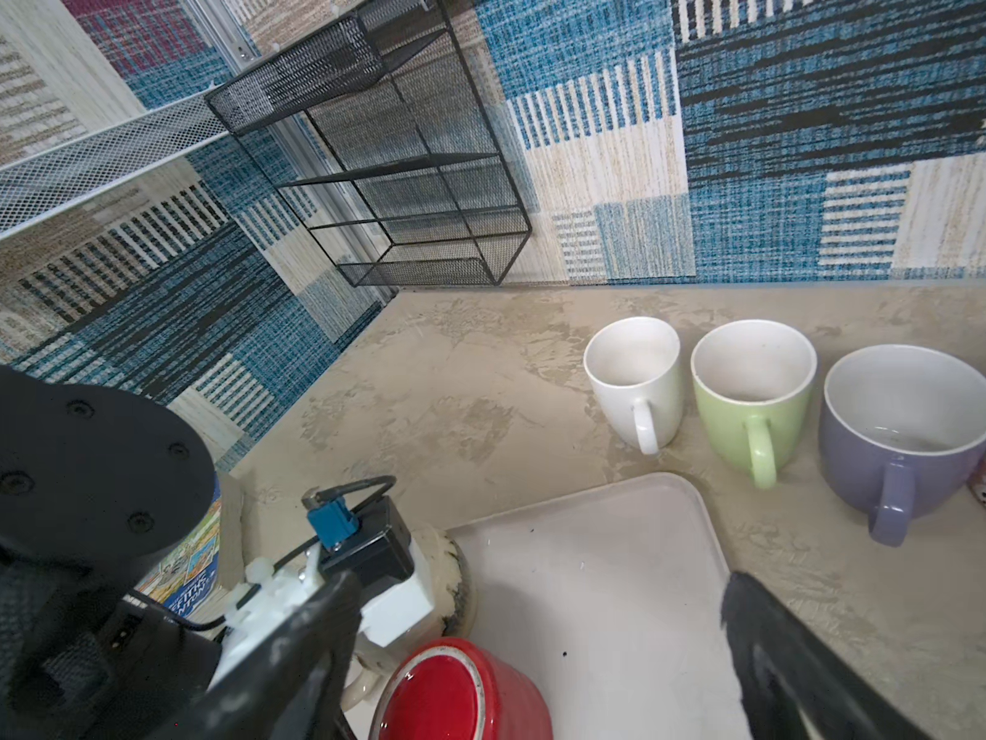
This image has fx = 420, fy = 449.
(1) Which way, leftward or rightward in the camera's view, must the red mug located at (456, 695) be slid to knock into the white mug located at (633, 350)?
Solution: Rightward
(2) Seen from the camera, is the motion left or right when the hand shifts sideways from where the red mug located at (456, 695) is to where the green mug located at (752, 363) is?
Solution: Right
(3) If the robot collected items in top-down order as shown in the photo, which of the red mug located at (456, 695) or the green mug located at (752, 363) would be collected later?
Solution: The red mug
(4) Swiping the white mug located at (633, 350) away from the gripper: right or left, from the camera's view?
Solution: Right
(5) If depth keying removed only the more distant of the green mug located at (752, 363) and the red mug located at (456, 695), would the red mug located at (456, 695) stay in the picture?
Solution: Yes
